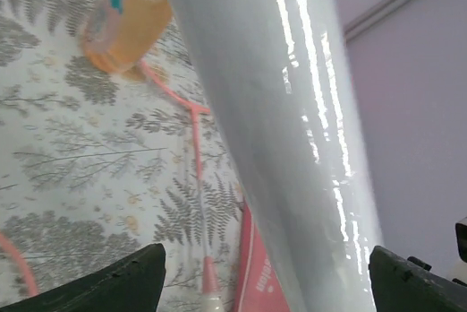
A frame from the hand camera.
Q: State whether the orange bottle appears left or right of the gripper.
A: Left.
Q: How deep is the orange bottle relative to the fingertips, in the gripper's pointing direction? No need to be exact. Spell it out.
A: Twenty-eight centimetres.
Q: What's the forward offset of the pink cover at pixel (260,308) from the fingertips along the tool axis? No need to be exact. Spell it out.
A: Twelve centimetres.
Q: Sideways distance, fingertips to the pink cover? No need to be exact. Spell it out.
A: Left: one centimetre.
